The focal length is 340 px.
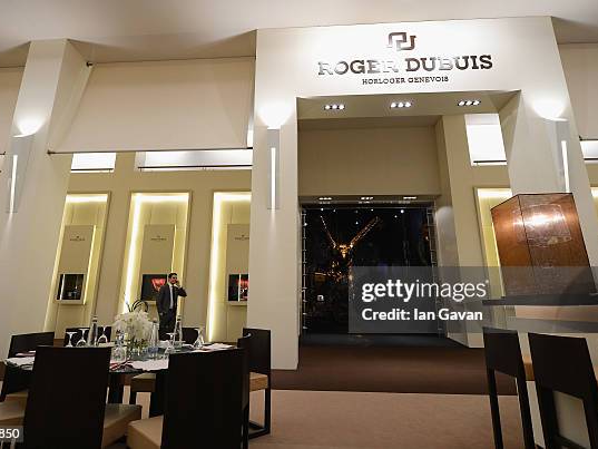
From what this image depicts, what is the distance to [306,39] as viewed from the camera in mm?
5528

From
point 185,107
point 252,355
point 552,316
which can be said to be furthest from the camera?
point 185,107

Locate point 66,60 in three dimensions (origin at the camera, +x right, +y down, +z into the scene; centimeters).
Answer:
(-398, -280, 570)

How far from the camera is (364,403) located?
3.51m

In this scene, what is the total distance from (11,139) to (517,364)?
693 centimetres

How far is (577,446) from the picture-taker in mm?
1780

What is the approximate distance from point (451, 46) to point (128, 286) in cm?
800

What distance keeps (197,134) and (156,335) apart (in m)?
3.95

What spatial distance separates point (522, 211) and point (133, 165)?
8.00m

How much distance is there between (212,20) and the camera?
546cm

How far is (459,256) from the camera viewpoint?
23.6ft

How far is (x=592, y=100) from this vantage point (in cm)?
543

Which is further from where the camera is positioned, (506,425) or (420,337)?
(420,337)

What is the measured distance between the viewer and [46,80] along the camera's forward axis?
5531 millimetres

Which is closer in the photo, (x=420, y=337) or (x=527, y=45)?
(x=527, y=45)

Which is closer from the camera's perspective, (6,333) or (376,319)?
(376,319)

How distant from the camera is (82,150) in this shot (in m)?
5.56

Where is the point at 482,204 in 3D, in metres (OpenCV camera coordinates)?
(4.06, -0.44, 7.70)

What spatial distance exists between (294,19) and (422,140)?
445 centimetres

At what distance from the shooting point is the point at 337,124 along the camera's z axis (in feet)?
27.1

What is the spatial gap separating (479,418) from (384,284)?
155 cm

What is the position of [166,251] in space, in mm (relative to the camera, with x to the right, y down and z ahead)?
(-3090, 623, 7829)

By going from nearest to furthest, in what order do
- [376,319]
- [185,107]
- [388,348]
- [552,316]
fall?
[552,316]
[376,319]
[185,107]
[388,348]
